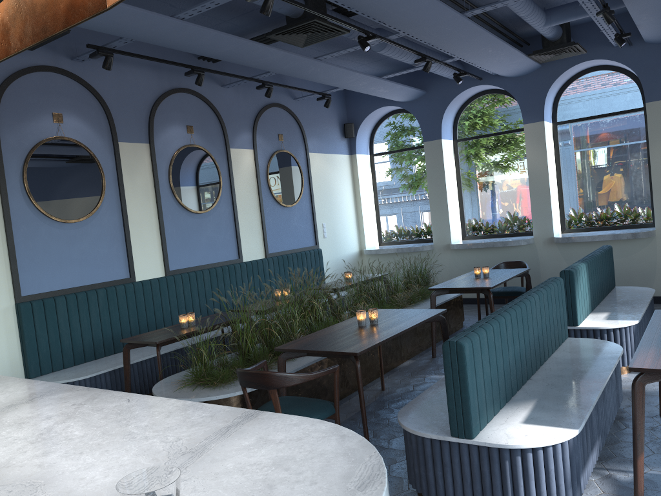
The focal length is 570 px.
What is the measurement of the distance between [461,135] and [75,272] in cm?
641

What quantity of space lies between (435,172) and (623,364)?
16.3 feet

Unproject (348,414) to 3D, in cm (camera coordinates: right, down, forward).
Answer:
(15, 137, 471)

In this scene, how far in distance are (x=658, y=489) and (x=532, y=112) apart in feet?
20.8

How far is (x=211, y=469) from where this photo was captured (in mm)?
1267

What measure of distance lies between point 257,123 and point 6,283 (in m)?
4.05

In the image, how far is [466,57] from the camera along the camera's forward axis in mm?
7054

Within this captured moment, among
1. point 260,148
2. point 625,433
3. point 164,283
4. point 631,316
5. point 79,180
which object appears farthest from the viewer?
point 260,148

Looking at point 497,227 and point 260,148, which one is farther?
point 497,227

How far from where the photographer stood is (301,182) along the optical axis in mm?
8884

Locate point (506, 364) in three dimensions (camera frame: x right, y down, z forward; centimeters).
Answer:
(102, 67, 331)

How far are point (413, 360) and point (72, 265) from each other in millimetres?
3637

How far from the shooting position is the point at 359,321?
4465 millimetres

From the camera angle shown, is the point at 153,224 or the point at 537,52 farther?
the point at 537,52

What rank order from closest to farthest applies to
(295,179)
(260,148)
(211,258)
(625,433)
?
(625,433) < (211,258) < (260,148) < (295,179)

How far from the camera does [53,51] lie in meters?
5.66

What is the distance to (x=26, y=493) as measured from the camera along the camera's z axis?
1242mm

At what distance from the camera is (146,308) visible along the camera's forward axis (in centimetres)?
629

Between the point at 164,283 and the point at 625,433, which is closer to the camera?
the point at 625,433

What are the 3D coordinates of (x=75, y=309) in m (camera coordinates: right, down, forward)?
(-2.50, 0.60, 5.61)

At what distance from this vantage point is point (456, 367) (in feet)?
9.35

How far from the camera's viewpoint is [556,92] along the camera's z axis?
8559mm

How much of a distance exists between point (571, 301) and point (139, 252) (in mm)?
4458
